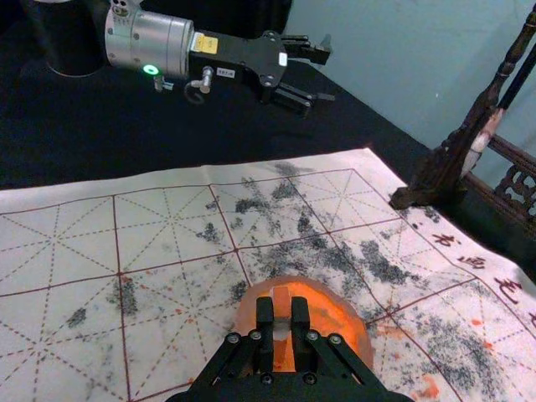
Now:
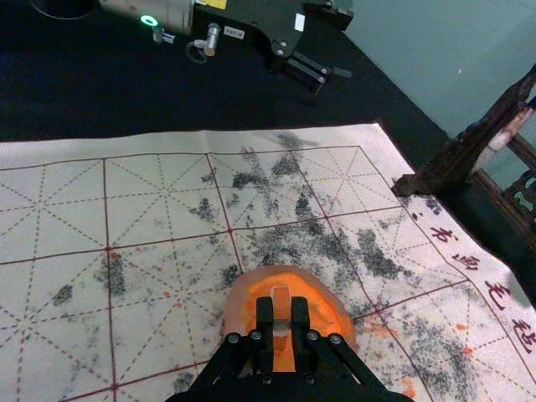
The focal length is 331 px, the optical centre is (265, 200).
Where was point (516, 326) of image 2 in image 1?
[533, 318]
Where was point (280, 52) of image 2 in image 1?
[268, 83]
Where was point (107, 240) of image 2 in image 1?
[118, 266]
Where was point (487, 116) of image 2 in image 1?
[465, 123]
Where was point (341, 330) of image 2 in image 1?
[353, 334]
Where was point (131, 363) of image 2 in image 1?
[145, 379]
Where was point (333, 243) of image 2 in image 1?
[338, 255]
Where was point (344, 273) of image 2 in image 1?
[351, 281]
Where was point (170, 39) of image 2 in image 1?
[169, 86]
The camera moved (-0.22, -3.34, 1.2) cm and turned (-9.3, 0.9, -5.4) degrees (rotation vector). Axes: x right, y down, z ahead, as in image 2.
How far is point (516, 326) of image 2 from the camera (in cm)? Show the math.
In image 1: (533, 318)
Lens distortion: small
Corrected for the turn = (533, 318) rotated by (9.3, -0.9, 5.4) degrees = (503, 282)
Shift in y = 282 - 326 = -44 px
Pixels from centre = 282 - 200 = 82 px
Depth = (focal length * move down - pixels from centre * move ahead) / shift = (331 * (-3.34) - 82 * 1.2) / (-44) = (-1105.54 - 98.4) / (-44) = -1203.94 / (-44) = 27.4 cm
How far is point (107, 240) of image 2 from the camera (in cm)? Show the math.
In image 1: (118, 266)
Lens distortion: small
Corrected for the turn = (118, 266) rotated by (9.3, -0.9, 5.4) degrees = (111, 198)
Shift in y = 198 - 240 = -42 px
Pixels from centre = 198 - 200 = -2 px
Depth = (focal length * move down - pixels from centre * move ahead) / shift = (331 * (-3.34) - (-2) * 1.2) / (-42) = (-1105.54 - (-2.4)) / (-42) = -1103.14 / (-42) = 26.3 cm
